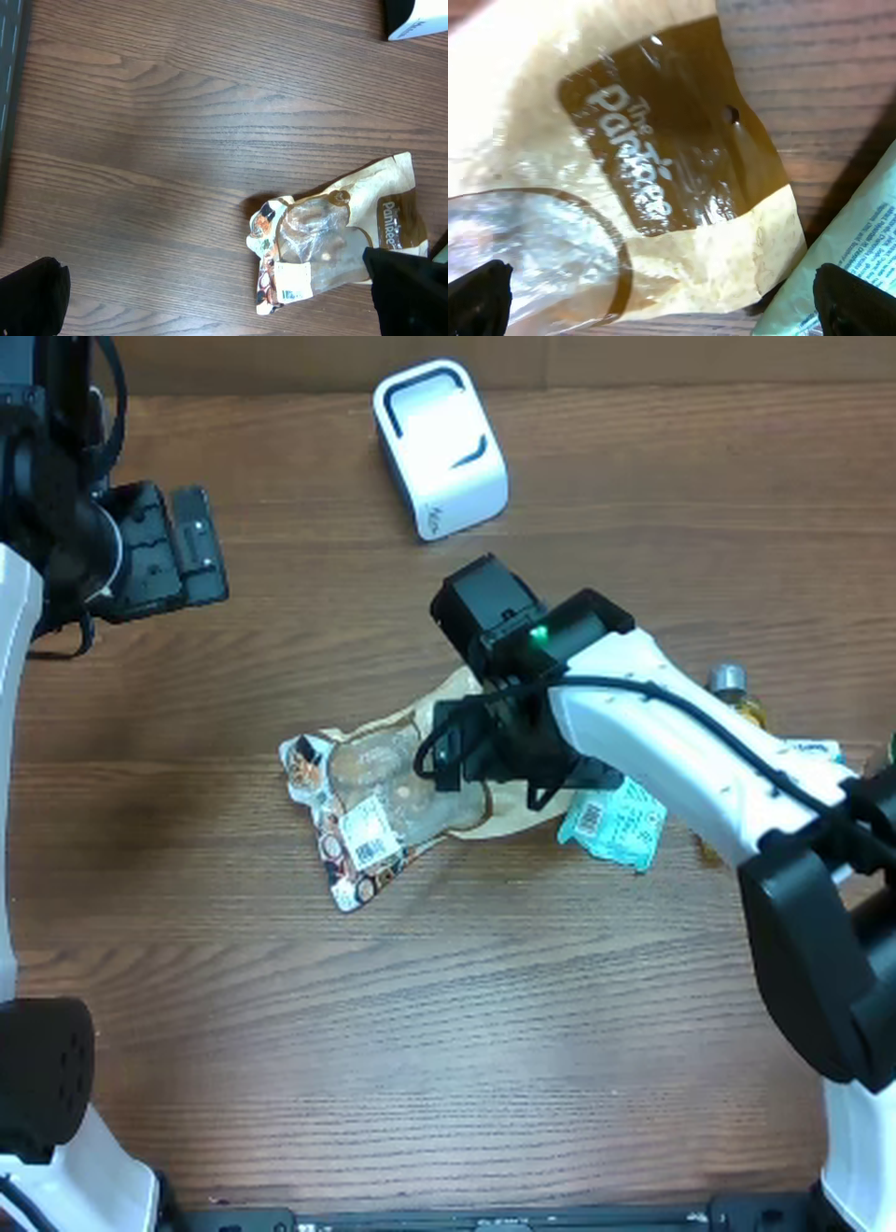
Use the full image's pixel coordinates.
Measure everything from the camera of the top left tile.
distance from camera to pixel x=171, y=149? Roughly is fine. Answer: approximately 13 inches
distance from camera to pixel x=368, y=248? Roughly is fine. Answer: approximately 13 inches
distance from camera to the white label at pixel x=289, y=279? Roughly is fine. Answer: approximately 13 inches
